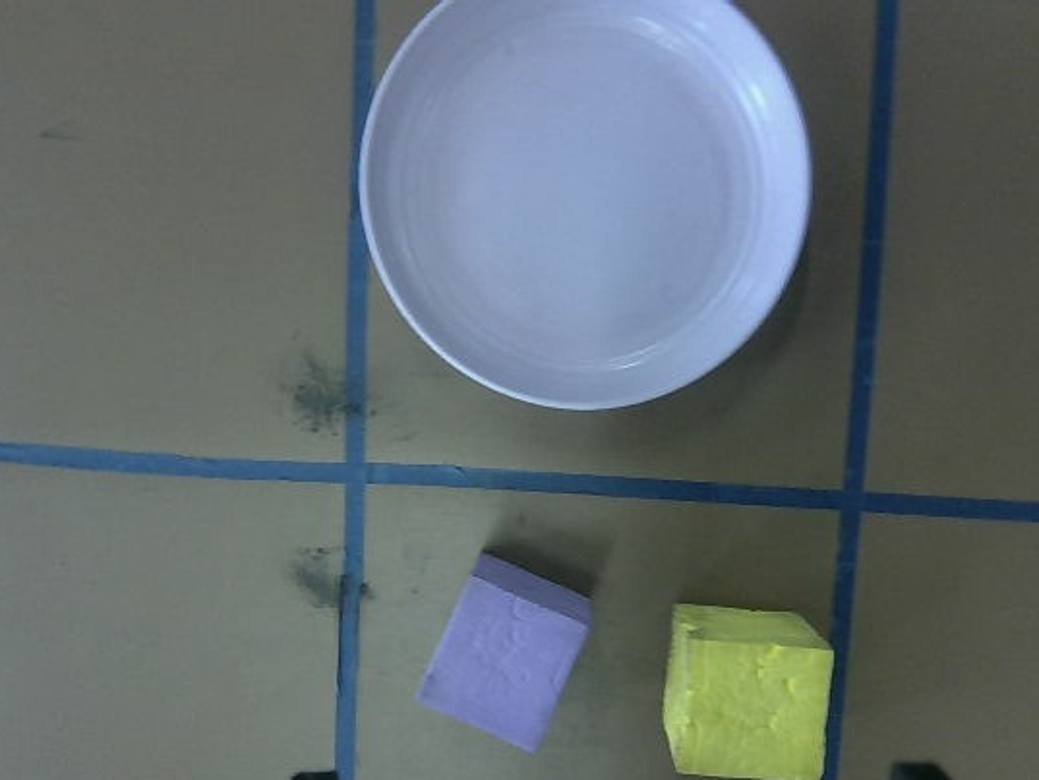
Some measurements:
Checking: how far is the rough yellow foam block located at [749, 676] from my camera right now?
A: 18 centimeters
B: 36 centimeters
C: 9 centimeters
B
Checking: how far is the purple block located at [517, 630] from my camera right now?
A: 36 centimeters
B: 22 centimeters
A
I'm about to grab the purple block located at [517, 630]. How wide is it?
A: 2 centimeters
B: 5 centimeters
B
